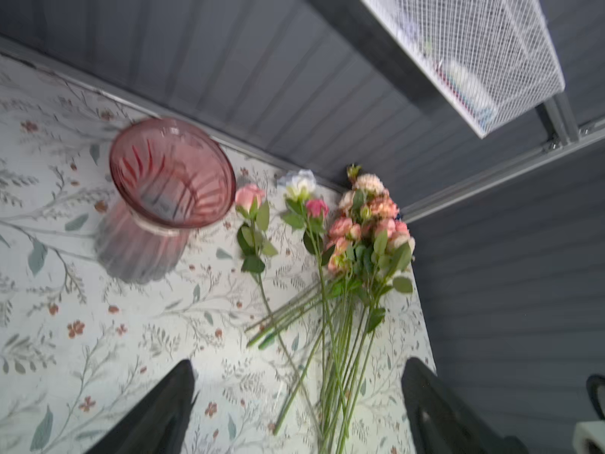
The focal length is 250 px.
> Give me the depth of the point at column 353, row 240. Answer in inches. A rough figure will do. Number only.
24
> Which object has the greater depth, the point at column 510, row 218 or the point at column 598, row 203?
point at column 510, row 218
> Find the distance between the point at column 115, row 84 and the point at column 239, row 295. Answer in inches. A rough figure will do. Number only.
16
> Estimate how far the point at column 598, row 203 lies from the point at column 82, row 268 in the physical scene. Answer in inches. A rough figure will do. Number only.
39
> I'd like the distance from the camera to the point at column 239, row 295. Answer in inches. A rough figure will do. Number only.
17
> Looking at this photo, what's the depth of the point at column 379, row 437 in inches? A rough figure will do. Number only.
21
